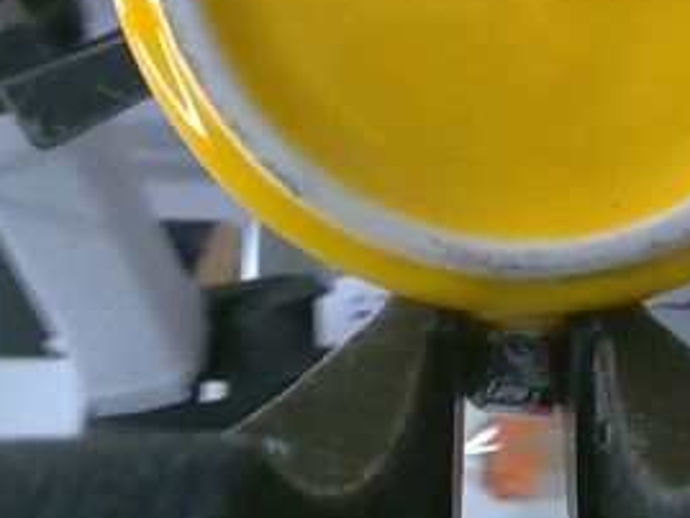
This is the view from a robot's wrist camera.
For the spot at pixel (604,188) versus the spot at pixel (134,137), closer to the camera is the spot at pixel (604,188).
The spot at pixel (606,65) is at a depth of 10.4 cm.
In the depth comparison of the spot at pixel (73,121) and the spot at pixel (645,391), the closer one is the spot at pixel (645,391).
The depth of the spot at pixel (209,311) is 54.2 cm.
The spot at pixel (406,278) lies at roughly 11.0 cm from the camera.
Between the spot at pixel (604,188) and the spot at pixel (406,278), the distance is 2.3 cm.
